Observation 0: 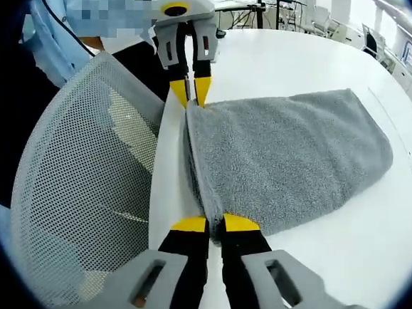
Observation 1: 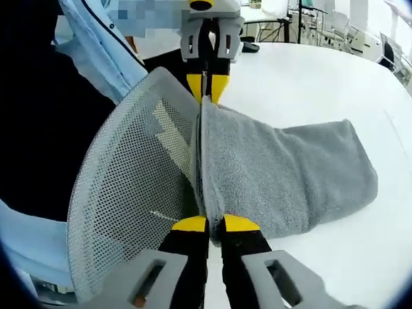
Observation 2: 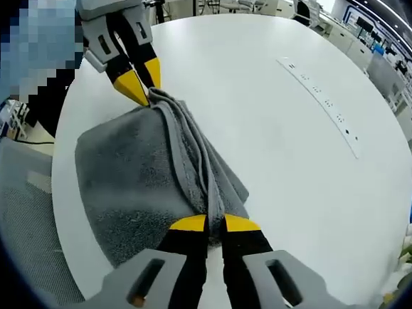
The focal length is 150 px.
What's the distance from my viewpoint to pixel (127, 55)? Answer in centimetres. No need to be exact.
14 cm
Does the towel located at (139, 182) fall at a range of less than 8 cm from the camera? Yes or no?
no
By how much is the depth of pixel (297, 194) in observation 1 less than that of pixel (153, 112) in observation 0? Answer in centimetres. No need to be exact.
8 cm
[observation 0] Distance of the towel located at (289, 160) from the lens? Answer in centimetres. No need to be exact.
15 cm
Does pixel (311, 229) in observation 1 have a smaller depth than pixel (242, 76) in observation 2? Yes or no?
yes
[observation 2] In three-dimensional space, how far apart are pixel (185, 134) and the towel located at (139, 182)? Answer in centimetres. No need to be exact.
7 cm
